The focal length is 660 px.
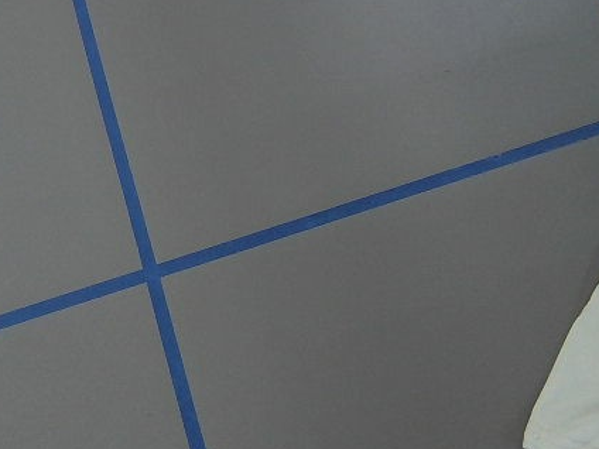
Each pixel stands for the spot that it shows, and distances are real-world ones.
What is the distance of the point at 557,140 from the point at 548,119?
1.7cm

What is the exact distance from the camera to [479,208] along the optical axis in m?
0.480

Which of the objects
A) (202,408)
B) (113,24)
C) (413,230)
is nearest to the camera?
(202,408)

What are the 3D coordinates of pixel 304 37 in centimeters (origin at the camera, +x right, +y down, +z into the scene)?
(0.4, -14.8, 51.2)

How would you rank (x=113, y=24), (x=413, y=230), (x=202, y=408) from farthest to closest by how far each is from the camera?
(x=113, y=24)
(x=413, y=230)
(x=202, y=408)

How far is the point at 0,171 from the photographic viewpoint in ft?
1.588

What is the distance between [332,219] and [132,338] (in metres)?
0.164

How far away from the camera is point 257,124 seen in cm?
49.4

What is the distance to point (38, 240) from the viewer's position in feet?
1.547

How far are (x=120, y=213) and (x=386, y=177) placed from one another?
0.646ft

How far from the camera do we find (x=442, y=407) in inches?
17.62

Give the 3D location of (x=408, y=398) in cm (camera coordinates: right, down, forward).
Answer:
(7.3, 11.6, 44.9)

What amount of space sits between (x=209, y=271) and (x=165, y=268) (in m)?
0.031

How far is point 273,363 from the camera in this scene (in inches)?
17.84

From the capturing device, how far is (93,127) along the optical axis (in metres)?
0.493

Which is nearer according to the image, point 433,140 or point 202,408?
point 202,408

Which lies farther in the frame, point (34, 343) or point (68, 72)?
point (68, 72)

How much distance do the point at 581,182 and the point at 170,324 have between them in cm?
31.2

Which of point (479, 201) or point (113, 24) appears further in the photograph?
point (113, 24)

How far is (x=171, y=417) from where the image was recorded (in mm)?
444

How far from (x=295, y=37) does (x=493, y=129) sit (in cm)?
16.7

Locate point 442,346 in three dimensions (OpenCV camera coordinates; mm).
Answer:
(97, 83, 457)

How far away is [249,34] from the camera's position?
0.513 meters
